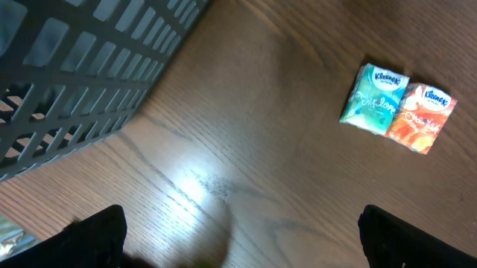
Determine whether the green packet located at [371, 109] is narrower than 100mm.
Yes.
